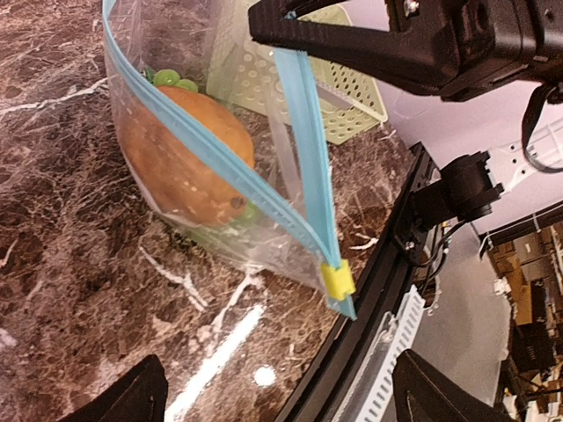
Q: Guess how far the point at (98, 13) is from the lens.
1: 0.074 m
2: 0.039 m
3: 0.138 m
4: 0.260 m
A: 4
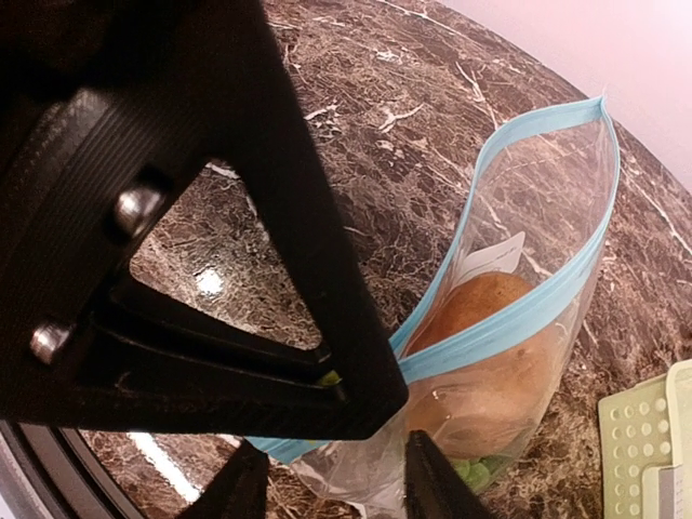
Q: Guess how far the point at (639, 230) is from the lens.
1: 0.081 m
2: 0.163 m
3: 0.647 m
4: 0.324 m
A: 4
